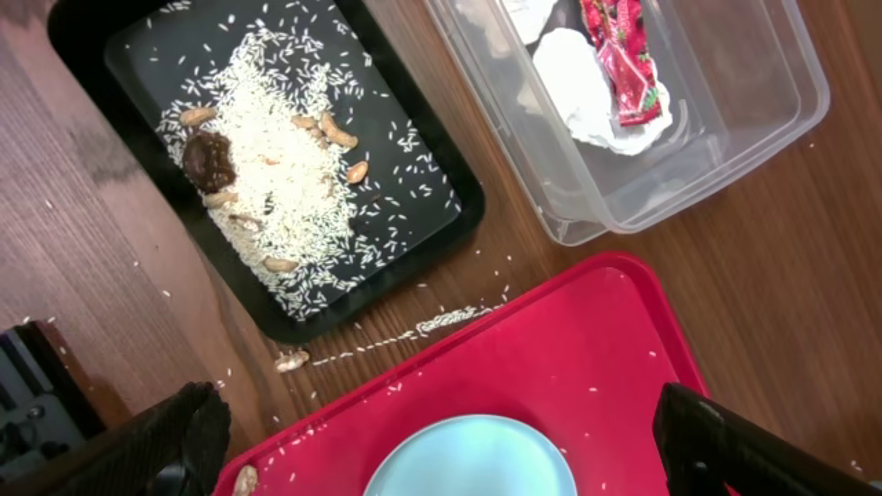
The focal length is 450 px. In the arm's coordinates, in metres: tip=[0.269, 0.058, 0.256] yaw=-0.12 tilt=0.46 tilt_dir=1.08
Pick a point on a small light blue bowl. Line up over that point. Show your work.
Small light blue bowl: at (478, 455)
Spot straight below the gripper: (382, 281)
Offset right in the picture ≈ 0.080 m
Offset up in the picture ≈ -0.146 m
Picture right, in the arm's axes = (cos(yaw), sin(yaw)) = (cos(-0.12), sin(-0.12)) = (0.993, -0.120)
Picture up, in the arm's axes = (-sin(yaw), cos(yaw)) = (0.120, 0.993)
Move = offset right × picture right + offset up × picture up = 0.080 × (0.993, -0.120) + (-0.146) × (0.120, 0.993) = (0.062, -0.155) m
New position = tip + move = (0.269, 0.058) + (0.062, -0.155) = (0.331, -0.097) m
Distance to move = √(0.062² + (-0.155)²) = 0.167 m
Lined up before moving (within 0.02 m)? 0.167 ≥ 0.02, so no
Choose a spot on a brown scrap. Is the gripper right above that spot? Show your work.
Brown scrap: at (338, 137)
Spot straight below the gripper: (382, 281)
Offset right in the picture ≈ -0.034 m
Offset up in the picture ≈ 0.112 m
Picture right, in the arm's axes = (cos(yaw), sin(yaw)) = (cos(-0.12), sin(-0.12)) = (0.993, -0.120)
Picture up, in the arm's axes = (-sin(yaw), cos(yaw)) = (0.120, 0.993)
Move = offset right × picture right + offset up × picture up = -0.034 × (0.993, -0.120) + 0.112 × (0.120, 0.993) = (-0.020, 0.115) m
New position = tip + move = (0.269, 0.058) + (-0.020, 0.115) = (0.249, 0.173) m
Distance to move = √((-0.020)² + 0.115²) = 0.117 m
Lined up (within 0.02 m)? 0.117 ≥ 0.02, so no
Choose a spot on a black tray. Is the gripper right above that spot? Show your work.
Black tray: at (97, 26)
Spot straight below the gripper: (382, 281)
Offset right in the picture ≈ -0.197 m
Offset up in the picture ≈ 0.180 m
Picture right, in the arm's axes = (cos(yaw), sin(yaw)) = (cos(-0.12), sin(-0.12)) = (0.993, -0.120)
Picture up, in the arm's axes = (-sin(yaw), cos(yaw)) = (0.120, 0.993)
Move = offset right × picture right + offset up × picture up = -0.197 × (0.993, -0.120) + 0.180 × (0.120, 0.993) = (-0.174, 0.202) m
New position = tip + move = (0.269, 0.058) + (-0.174, 0.202) = (0.095, 0.260) m
Distance to move = √((-0.174)² + 0.202²) = 0.267 m
Lined up (within 0.02 m)? 0.267 ≥ 0.02, so no
